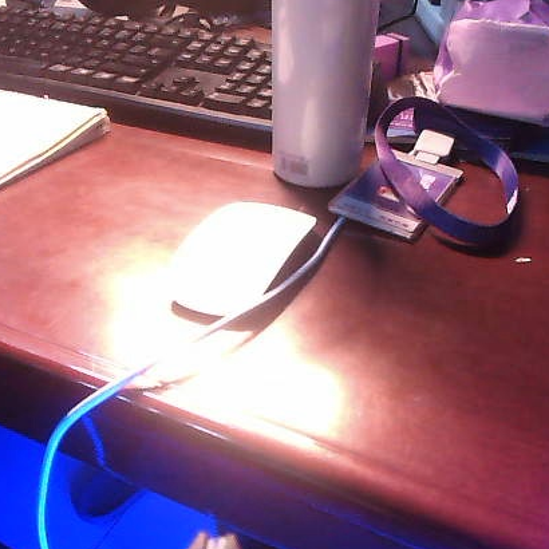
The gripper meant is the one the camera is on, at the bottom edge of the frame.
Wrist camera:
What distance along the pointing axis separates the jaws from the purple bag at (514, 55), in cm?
40.6 cm more.
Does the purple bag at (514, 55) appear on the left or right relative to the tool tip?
The purple bag at (514, 55)? right.
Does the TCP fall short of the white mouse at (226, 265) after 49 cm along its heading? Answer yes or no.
no
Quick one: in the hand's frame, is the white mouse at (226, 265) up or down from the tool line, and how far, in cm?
It's 6.2 cm down.
